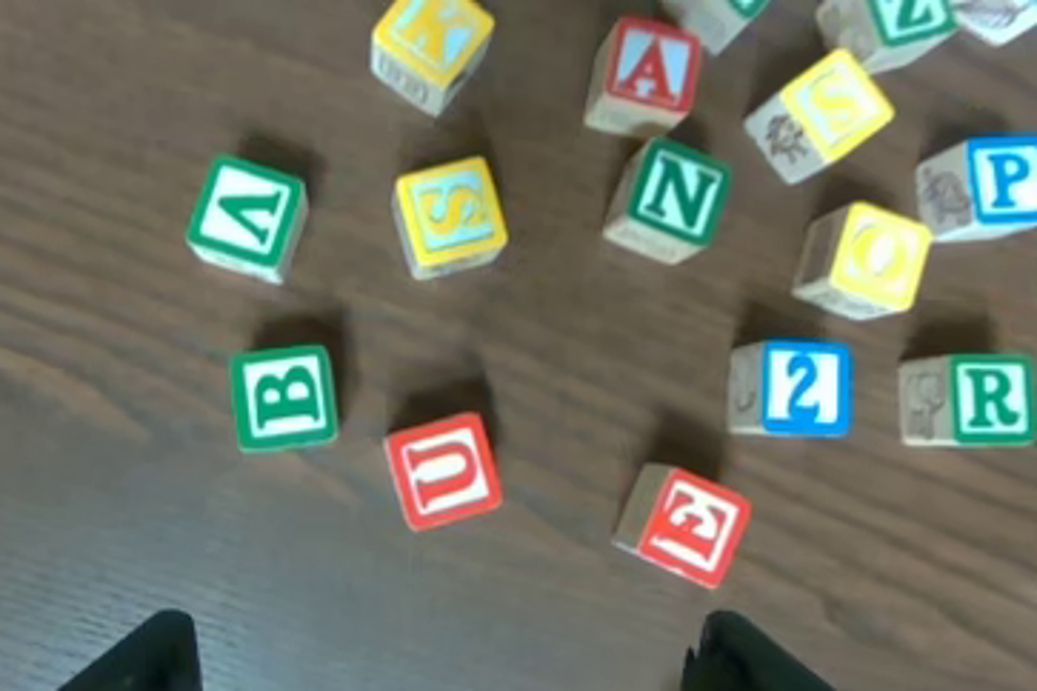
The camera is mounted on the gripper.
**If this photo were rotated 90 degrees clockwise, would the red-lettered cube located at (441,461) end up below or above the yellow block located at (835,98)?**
Above

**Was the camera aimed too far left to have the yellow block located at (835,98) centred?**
Yes

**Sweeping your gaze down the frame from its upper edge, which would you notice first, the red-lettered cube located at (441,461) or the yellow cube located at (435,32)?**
The yellow cube

